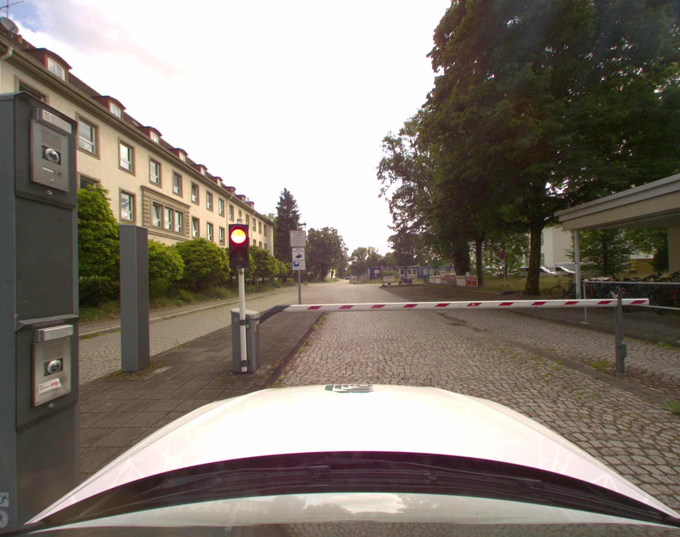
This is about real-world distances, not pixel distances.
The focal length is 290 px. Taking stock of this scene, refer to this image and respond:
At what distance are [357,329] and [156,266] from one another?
12.1 meters

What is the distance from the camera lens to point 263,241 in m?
51.9

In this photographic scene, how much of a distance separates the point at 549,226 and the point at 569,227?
9577 mm

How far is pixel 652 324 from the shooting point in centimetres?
714

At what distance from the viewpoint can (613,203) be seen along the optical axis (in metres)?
9.51

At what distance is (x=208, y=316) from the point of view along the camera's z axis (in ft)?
41.8

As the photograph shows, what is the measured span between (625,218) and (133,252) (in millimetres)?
18094

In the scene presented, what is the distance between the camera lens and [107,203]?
11.8 metres

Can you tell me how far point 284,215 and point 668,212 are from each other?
52.4 meters

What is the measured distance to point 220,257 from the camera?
70.6ft

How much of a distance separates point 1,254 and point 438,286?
113ft

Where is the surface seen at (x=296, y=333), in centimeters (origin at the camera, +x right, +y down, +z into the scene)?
(-108, 160, 727)

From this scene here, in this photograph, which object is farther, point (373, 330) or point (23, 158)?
point (373, 330)

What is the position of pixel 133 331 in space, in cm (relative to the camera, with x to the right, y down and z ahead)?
(-702, 212, 1007)

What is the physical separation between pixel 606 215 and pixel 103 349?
15476 millimetres

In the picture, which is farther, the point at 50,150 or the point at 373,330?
the point at 373,330

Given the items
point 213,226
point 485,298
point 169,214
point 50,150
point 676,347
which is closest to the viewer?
point 50,150

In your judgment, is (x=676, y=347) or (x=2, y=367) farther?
(x=2, y=367)

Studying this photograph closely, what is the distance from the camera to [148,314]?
1405 centimetres

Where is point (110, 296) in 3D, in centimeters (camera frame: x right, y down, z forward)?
(-1337, 161, 1730)

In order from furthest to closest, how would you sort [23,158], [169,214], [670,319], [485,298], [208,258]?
1. [169,214]
2. [208,258]
3. [485,298]
4. [670,319]
5. [23,158]

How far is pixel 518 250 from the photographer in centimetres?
3369

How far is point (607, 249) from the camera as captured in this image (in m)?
33.8
